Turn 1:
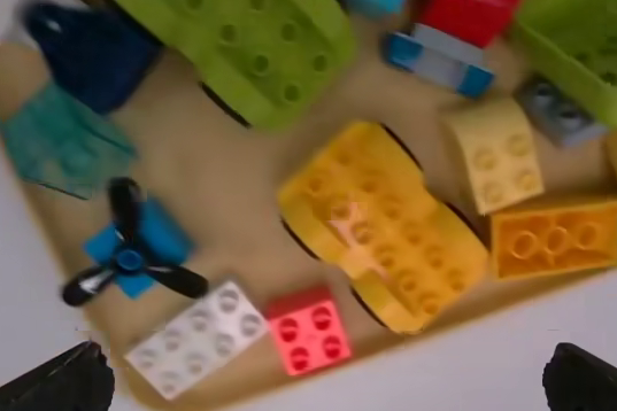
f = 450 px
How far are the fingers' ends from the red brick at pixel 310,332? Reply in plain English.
Something like 12 centimetres.

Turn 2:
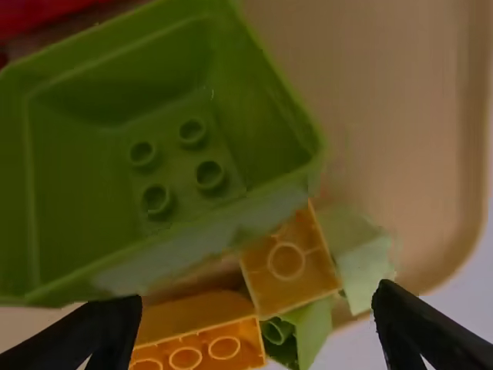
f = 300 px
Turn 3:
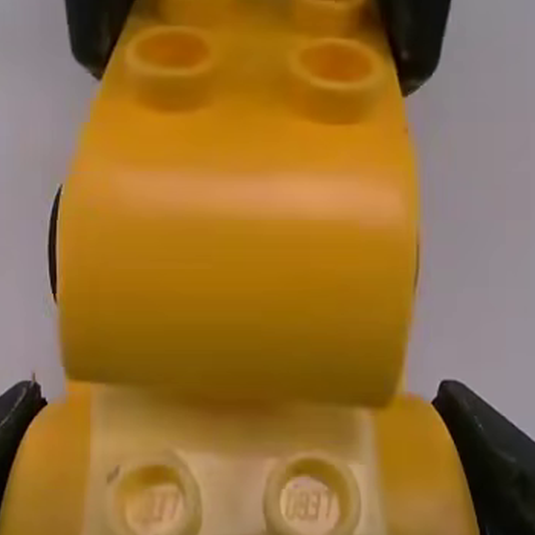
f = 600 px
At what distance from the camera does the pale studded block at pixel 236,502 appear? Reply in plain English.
The depth is 6 centimetres.

